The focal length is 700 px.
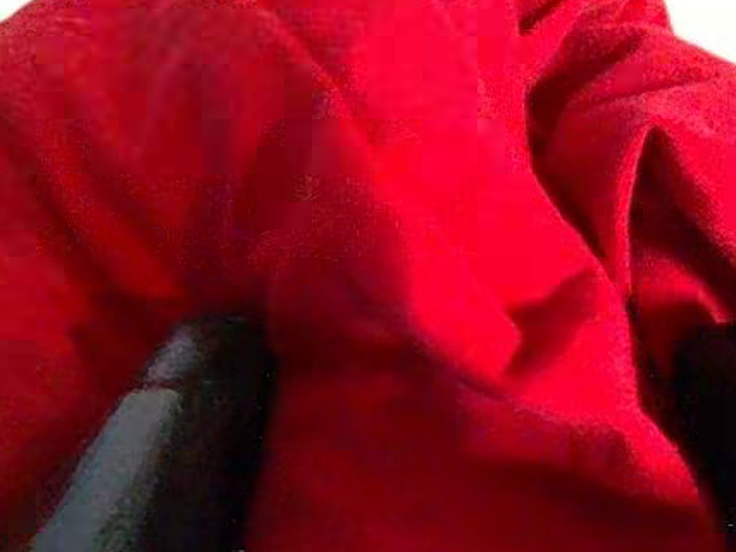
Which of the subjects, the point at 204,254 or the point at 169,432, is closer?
the point at 169,432

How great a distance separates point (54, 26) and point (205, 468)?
6.4 centimetres

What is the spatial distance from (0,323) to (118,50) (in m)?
0.04

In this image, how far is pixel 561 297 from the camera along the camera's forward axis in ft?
0.27

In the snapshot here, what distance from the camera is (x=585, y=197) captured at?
88mm

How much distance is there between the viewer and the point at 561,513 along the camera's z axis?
7.5 cm

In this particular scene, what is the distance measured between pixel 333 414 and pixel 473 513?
20 millimetres

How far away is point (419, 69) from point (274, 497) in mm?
54

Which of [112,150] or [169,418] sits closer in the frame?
[169,418]

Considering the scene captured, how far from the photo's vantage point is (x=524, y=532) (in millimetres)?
75

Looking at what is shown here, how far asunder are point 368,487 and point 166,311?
1.49 inches

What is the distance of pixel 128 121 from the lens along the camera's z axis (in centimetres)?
9.5

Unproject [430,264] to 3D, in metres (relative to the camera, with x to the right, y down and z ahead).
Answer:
(0.007, -0.001, 0.076)

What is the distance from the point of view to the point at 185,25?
91 millimetres

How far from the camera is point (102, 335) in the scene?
0.10 m

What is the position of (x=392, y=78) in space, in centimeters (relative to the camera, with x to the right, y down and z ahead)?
(0.3, -2.3, 8.3)

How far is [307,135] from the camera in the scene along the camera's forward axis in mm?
82

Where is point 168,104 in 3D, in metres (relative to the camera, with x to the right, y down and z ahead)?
(-0.026, -0.022, 0.093)

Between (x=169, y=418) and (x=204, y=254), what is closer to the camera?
(x=169, y=418)

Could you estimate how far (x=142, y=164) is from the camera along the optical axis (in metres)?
0.10

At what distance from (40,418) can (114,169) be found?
0.03 m
